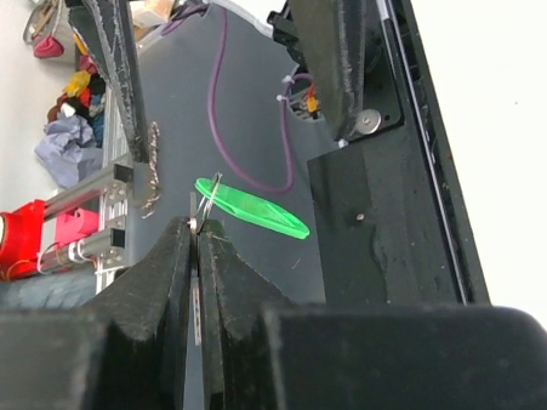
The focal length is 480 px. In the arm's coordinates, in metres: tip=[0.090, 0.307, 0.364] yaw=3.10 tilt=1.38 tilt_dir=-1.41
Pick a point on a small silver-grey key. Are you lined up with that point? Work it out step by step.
Small silver-grey key: at (195, 225)
Where the gripper would land if lowered vertically: (519, 322)
Error right in the picture: about 0.008 m (measured in the arm's xy plane; from this camera angle, the point appears left of the landing spot)
Error up in the picture: about -0.003 m
Picture right, in the arm's axes = (cos(yaw), sin(yaw)) = (cos(3.10), sin(3.10)) = (-0.999, 0.042)
Picture up, in the arm's axes = (-sin(yaw), cos(yaw)) = (-0.042, -0.999)
Move = error right * picture right + error up * picture up = 0.008 * (-0.999, 0.042) + (-0.003) * (-0.042, -0.999) = (-0.008, 0.003) m
Goal = tip + move = (0.090, 0.307) + (-0.008, 0.003) = (0.082, 0.310) m
Distance to move = sqrt((-0.008)^2 + 0.003^2) = 0.009 m
Lined up (within 0.02 m)? 0.009 < 0.02, so yes
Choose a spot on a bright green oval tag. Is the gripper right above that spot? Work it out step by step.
Bright green oval tag: at (252, 209)
Where the gripper would land if lowered vertically: (519, 322)
Error right in the picture: about 0.017 m (measured in the arm's xy plane; from this camera angle, the point appears left of the landing spot)
Error up in the picture: about 0.005 m
Picture right, in the arm's axes = (cos(yaw), sin(yaw)) = (cos(3.10), sin(3.10)) = (-0.999, 0.042)
Picture up, in the arm's axes = (-sin(yaw), cos(yaw)) = (-0.042, -0.999)
Move = error right * picture right + error up * picture up = 0.017 * (-0.999, 0.042) + 0.005 * (-0.042, -0.999) = (-0.017, -0.004) m
Goal = tip + move = (0.090, 0.307) + (-0.017, -0.004) = (0.073, 0.303) m
Distance to move = sqrt((-0.017)^2 + (-0.004)^2) = 0.017 m
Lined up (within 0.02 m)? 0.017 < 0.02, so yes
